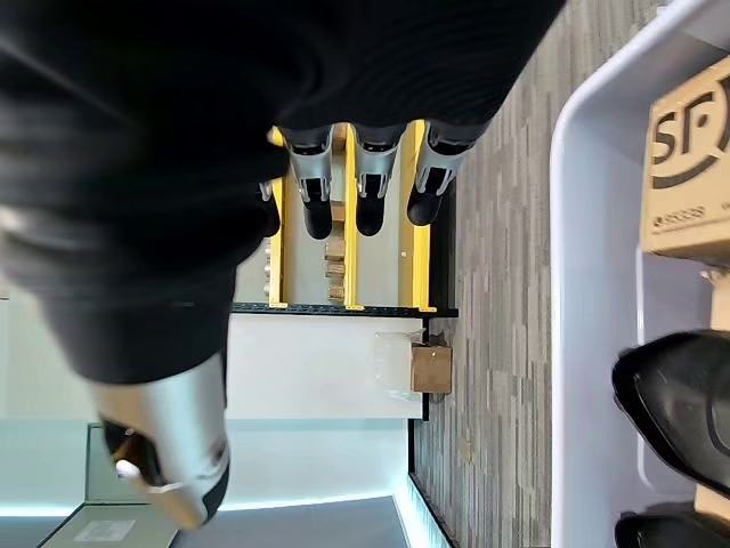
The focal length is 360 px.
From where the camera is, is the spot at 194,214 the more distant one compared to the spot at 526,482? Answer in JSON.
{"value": false}
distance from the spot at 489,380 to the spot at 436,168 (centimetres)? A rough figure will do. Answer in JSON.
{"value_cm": 130}
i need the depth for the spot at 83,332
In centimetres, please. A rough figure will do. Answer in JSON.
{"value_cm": 7}
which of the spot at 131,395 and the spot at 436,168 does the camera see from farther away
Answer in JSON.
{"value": "spot at 436,168"}
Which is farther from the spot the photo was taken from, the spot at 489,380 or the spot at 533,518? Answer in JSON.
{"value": "spot at 489,380"}
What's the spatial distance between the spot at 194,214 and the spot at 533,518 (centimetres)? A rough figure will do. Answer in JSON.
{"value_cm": 137}
